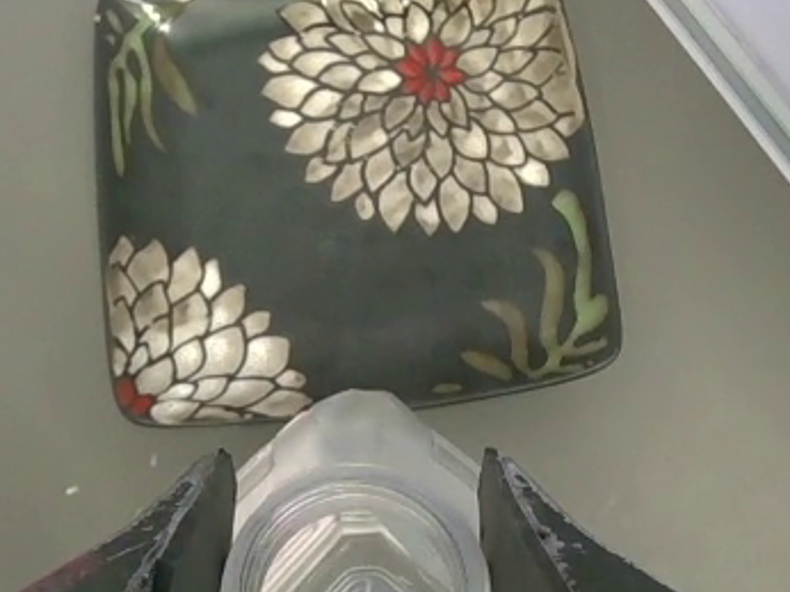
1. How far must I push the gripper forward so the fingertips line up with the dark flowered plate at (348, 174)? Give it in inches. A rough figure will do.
8 in.
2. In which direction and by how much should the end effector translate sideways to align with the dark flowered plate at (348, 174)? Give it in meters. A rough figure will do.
Left 0.01 m.
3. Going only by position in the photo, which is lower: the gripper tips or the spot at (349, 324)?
The gripper tips.
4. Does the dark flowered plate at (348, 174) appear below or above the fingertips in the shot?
Above.
